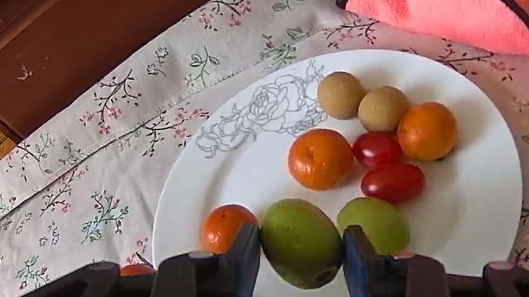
Tell me whether the green fruit at x=299, y=239 needs to go down or up in the image to reach the orange at x=320, y=156.
A. up
B. down
A
Given that the white plate at x=465, y=217 won't move, must the green fruit at x=299, y=239 go left or right to reach it?
A. right
B. left
A
Is the measured width of the orange at x=320, y=156 below 6.2 cm?
A. No
B. Yes
B
